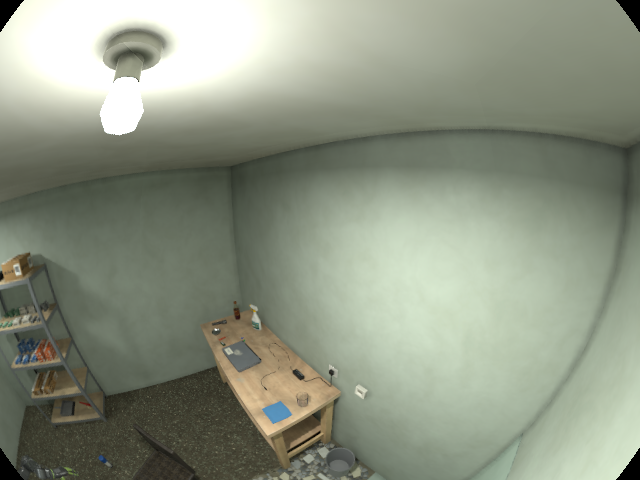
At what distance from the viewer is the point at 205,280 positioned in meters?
2.35

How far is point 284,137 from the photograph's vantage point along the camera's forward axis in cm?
98.2

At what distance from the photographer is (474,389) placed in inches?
26.64

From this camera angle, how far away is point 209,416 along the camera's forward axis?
1.76m

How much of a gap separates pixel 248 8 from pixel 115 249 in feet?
8.03

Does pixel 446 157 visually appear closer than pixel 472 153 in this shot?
No

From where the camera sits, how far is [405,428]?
0.98 metres

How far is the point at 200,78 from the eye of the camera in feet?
1.04

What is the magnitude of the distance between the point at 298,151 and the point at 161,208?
5.139ft

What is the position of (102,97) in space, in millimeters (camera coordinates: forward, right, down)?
(247, -440, -288)

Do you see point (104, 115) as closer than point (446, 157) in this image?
Yes

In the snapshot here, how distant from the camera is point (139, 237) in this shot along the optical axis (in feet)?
5.87

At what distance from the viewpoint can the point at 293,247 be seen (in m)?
1.55

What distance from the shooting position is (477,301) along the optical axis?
678 millimetres

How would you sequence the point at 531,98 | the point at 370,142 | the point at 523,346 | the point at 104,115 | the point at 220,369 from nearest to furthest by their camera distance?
the point at 104,115, the point at 531,98, the point at 523,346, the point at 370,142, the point at 220,369

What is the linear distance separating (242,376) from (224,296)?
4.011 ft

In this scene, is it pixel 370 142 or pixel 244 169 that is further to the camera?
pixel 244 169

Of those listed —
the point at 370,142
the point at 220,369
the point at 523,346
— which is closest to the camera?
the point at 523,346

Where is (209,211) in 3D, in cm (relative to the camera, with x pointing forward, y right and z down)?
(224.9, -118.0, -30.4)

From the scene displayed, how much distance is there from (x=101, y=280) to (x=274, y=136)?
2.25 meters

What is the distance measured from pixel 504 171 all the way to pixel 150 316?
118.60 inches

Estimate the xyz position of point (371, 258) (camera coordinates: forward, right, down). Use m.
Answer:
(1.048, 0.239, 0.086)

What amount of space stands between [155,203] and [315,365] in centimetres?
209.0
